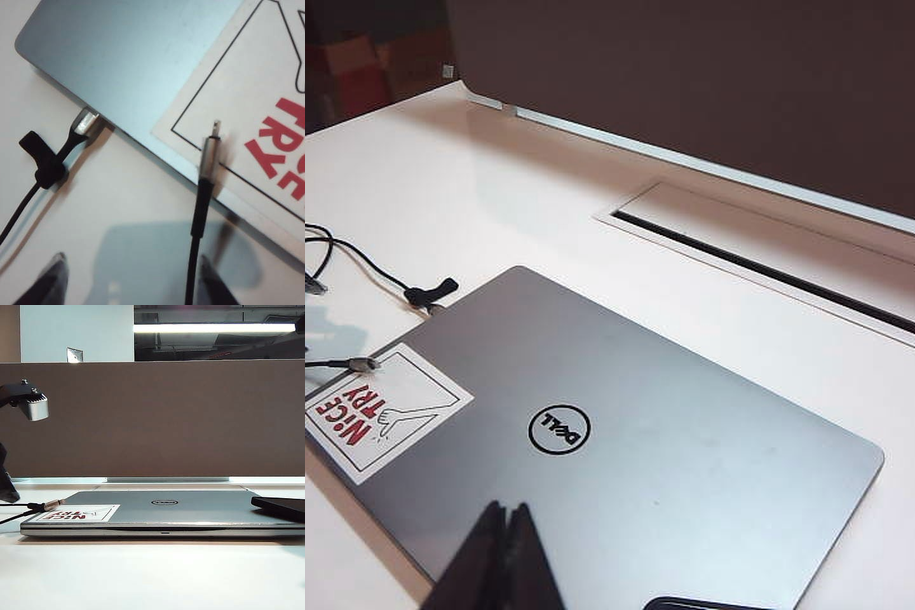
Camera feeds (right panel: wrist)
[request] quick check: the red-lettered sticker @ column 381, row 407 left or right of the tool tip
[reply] left
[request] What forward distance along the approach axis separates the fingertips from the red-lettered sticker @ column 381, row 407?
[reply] 23.7cm
